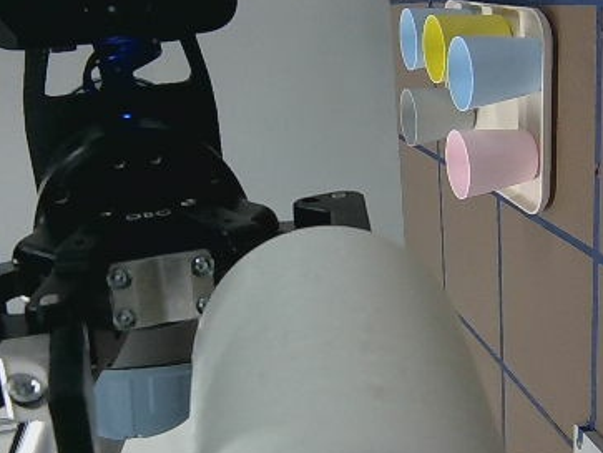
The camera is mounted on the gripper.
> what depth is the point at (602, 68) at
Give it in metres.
0.691 m
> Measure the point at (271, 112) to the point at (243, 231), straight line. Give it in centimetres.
193.3 cm
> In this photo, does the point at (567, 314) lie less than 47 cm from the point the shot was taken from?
No
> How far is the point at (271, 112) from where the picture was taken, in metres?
2.163 m
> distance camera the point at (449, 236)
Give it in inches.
46.4 in
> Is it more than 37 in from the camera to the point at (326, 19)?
Yes
